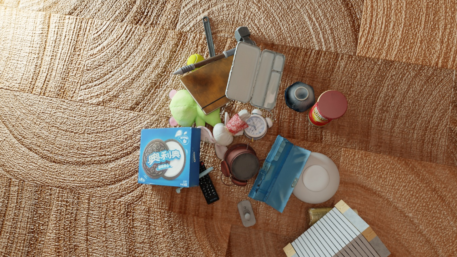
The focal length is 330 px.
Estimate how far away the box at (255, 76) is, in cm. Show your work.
Edges: (266, 49), (252, 105)
Physical size ≈ 20.0 cm
Apparent size = √((266 - 252)² + (105 - 49)²) = 58 px
Distance = focal length × physical size / apparent size = 330 × 20.0 / 58 = 113.8 cm
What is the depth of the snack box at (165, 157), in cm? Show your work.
Edges: (139, 157), (199, 157)
Physical size ≈ 20.7 cm
Apparent size = 199 - 139 = 60 px
Distance = focal length × physical size / apparent size = 330 × 20.7 / 60 = 113.8 cm
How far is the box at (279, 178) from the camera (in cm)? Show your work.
Edges: (287, 139), (256, 200)
Physical size ≈ 22.7 cm
Apparent size = √((287 - 256)² + (200 - 139)²) = 68 px
Distance = focal length × physical size / apparent size = 330 × 22.7 / 68 = 110.2 cm
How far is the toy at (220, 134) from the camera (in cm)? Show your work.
Edges: (209, 143), (243, 109)
Physical size ≈ 16.4 cm
Apparent size = √((243 - 209)² + (143 - 109)²) = 48 px
Distance = focal length × physical size / apparent size = 330 × 16.4 / 48 = 112.7 cm
